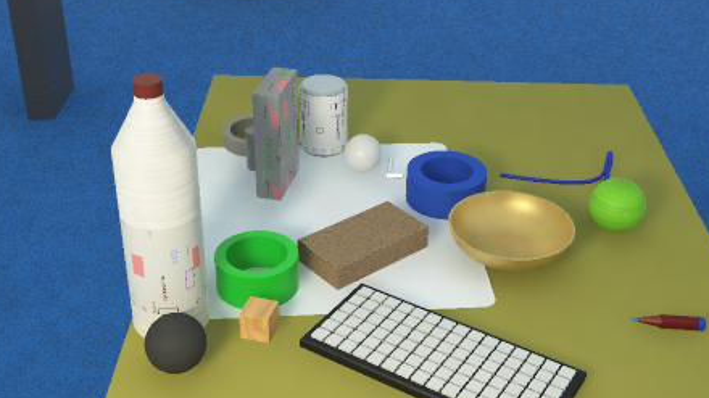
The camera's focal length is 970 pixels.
Measure the ball at <176, 342> to the marker at <674, 321>, straight line. Answer in m. Leave out the unit. 0.58
In the actual world, pixel <223, 368> is how far from the bottle at <160, 208>, in m? Leave out the unit. 0.20
The ball at <176, 342> is how far from the camera, in m? Leave out the unit. 1.05
how far away is pixel <492, 284> from the camera in this shot
Answer in m. Leave out the unit. 1.23
Give the 3D distance separating pixel <342, 306> and pixel <295, 110>. Answer in m. Leave out the unit. 0.36
Compare the depth of pixel <121, 274> and pixel <342, 306>. Which is farther? pixel <121, 274>
Looking at this photo, what's the depth of the marker at <674, 321>, in m? Leave out the unit. 1.15
Find the depth of the bottle at <160, 208>. Answer in m. Leave out the unit. 1.04
